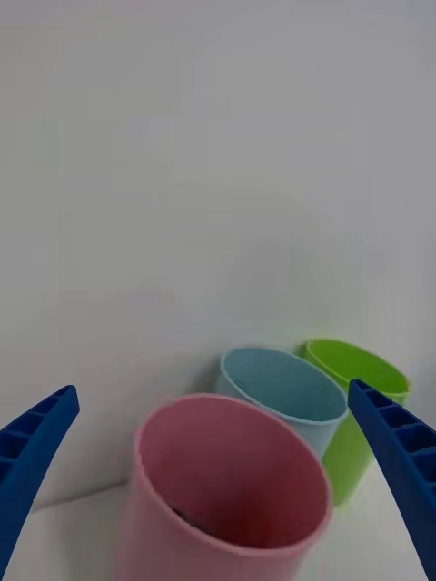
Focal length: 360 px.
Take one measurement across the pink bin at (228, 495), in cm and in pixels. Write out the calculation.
Physical span ≈ 15.7 cm
Edge pixels: (132, 487), (328, 487)
Span in the image = 328 - 132 = 196 px
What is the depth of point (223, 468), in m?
0.39
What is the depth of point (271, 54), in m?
0.38
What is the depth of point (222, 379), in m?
0.42
